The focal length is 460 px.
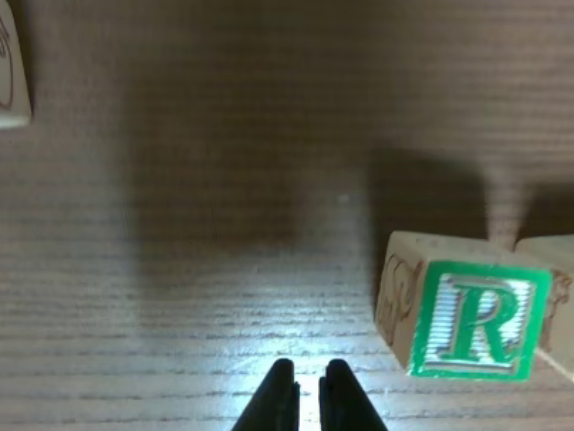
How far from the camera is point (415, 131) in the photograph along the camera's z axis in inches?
4.88

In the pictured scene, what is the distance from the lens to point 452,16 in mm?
120

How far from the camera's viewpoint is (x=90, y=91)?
117 mm

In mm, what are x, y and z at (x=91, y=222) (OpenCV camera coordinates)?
(-51, 2, 122)

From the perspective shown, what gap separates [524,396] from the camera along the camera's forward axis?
13.9 centimetres

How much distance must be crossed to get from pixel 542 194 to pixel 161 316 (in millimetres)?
113

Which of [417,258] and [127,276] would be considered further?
[127,276]

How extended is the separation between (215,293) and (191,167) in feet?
0.114

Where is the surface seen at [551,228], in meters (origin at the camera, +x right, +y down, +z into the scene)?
(0.077, 0.004, 0.131)

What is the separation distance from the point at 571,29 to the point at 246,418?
12.8cm

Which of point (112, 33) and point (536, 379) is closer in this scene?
point (112, 33)

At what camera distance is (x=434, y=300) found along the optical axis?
0.099 metres

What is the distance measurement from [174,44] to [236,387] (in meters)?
0.094

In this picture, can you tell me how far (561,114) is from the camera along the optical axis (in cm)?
12.6

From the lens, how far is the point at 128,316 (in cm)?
12.7

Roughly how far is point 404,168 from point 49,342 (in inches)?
4.22

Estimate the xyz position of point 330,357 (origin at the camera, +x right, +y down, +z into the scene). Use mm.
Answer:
(13, 41, 133)

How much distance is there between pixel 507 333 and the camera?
0.102 metres

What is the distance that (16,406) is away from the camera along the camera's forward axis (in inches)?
5.06

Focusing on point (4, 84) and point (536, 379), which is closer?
point (4, 84)

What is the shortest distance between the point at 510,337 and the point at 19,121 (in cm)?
12.6
